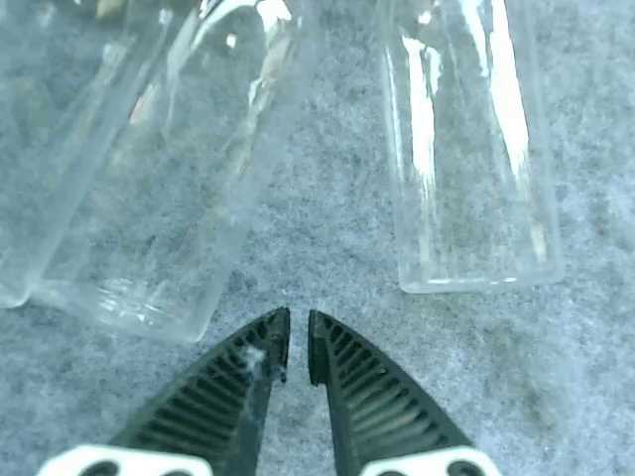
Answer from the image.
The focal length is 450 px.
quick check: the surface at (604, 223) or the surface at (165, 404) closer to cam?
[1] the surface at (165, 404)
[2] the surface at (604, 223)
[1] the surface at (165, 404)
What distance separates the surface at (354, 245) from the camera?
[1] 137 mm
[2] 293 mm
[1] 137 mm
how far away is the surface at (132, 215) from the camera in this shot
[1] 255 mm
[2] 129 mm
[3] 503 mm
[2] 129 mm
